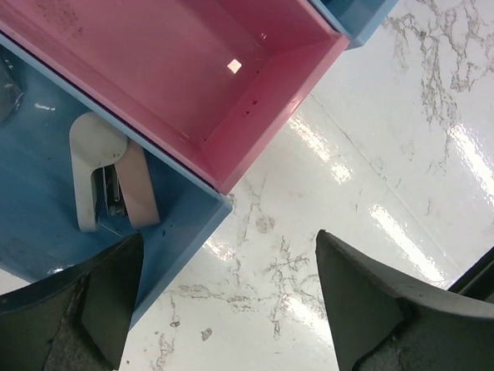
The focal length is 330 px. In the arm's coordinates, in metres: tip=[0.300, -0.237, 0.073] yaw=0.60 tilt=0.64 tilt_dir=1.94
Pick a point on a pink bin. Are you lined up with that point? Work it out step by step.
Pink bin: pixel (208, 76)
Spot straight below the gripper: (213, 205)
Offset right in the image ≈ -0.003 m
Offset up in the image ≈ 0.077 m
Image right, in the arm's axes = (cos(yaw), sin(yaw)) = (cos(0.60), sin(0.60)) = (0.825, 0.565)
Image up, in the arm's axes = (-sin(yaw), cos(yaw)) = (-0.565, 0.825)
Move = offset right × image right + offset up × image up = -0.003 × (0.825, 0.565) + 0.077 × (-0.565, 0.825) = (-0.046, 0.062) m
Target = tip + move = (0.300, -0.237) + (-0.046, 0.062) = (0.254, -0.175) m
Length of the move = √((-0.046)² + 0.062²) = 0.077 m
Lined up (within 0.02 m)? 0.077 ≥ 0.02, so no
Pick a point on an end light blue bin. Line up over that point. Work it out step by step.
End light blue bin: pixel (20, 226)
Spot straight below the gripper: (213, 205)
Offset right in the image ≈ -0.095 m
Offset up in the image ≈ 0.007 m (measured parallel to the ground, though from here the point appears below the landing spot)
Image right, in the arm's axes = (cos(yaw), sin(yaw)) = (cos(0.60), sin(0.60)) = (0.825, 0.565)
Image up, in the arm's axes = (-sin(yaw), cos(yaw)) = (-0.565, 0.825)
Move = offset right × image right + offset up × image up = -0.095 × (0.825, 0.565) + 0.007 × (-0.565, 0.825) = (-0.082, -0.048) m
Target = tip + move = (0.300, -0.237) + (-0.082, -0.048) = (0.218, -0.285) m
Length of the move = √((-0.082)² + (-0.048)²) = 0.095 m
Lined up already (within 0.02 m)? 0.095 ≥ 0.02, so no
